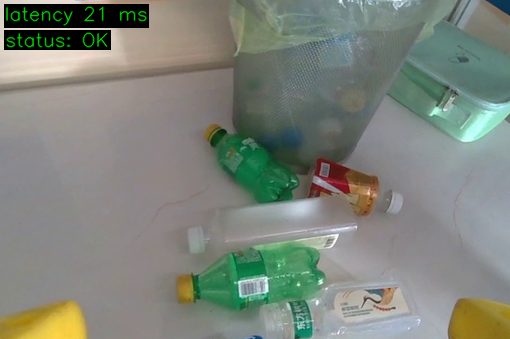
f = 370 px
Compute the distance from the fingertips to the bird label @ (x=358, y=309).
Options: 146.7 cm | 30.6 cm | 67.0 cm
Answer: 30.6 cm
